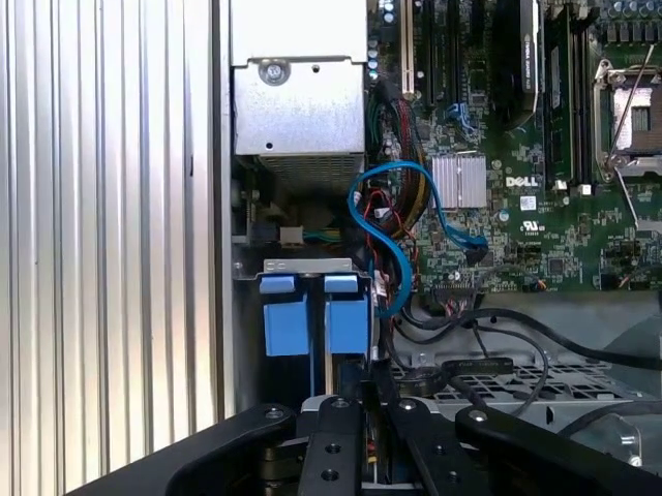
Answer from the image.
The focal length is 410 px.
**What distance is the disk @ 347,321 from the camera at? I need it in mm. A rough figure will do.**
The z-distance from the camera to the disk @ 347,321 is 203 mm.

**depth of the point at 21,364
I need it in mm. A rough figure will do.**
From the lens, the point at 21,364 is about 355 mm away.

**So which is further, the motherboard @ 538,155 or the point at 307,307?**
Given the motherboard @ 538,155 and the point at 307,307, the farther one from the lens is the motherboard @ 538,155.

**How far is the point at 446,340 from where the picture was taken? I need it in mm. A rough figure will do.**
The point at 446,340 is at a depth of 348 mm.

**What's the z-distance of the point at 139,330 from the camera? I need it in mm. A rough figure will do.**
The picture puts the point at 139,330 at a depth of 355 mm.

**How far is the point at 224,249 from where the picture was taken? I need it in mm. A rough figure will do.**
The range from the camera to the point at 224,249 is 187 mm.

